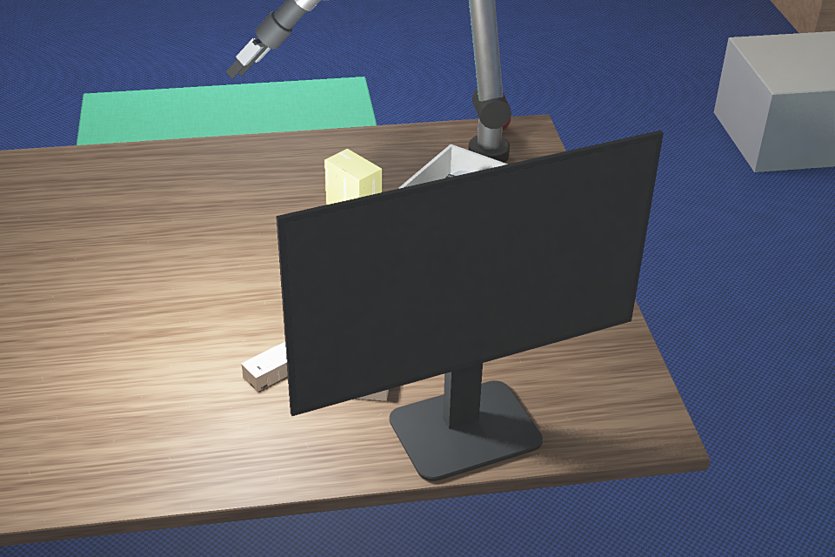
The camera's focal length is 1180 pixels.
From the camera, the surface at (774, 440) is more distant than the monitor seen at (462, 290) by 1.31 m.
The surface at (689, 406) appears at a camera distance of 3.15 m.
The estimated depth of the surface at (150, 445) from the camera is 1.92 m.
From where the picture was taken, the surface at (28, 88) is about 4.42 m away.
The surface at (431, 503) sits 2.87 m from the camera.
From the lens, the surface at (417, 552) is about 2.76 m away.
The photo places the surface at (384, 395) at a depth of 2.00 m.
